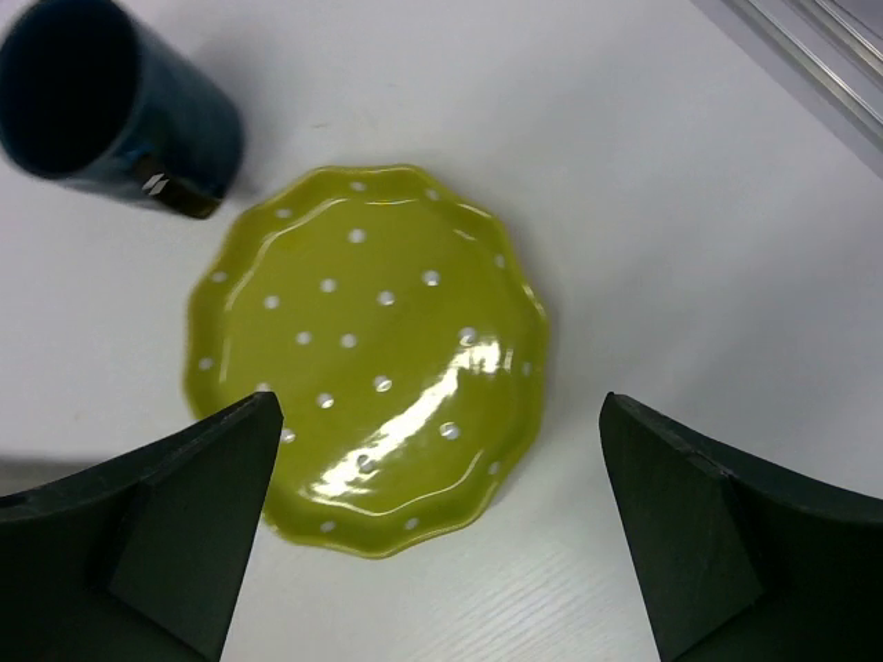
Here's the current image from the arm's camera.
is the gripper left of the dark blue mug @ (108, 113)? No
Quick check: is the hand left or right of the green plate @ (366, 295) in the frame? Right
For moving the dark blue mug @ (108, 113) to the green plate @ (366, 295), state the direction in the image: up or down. Down
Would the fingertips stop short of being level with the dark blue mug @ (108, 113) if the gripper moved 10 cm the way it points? Yes
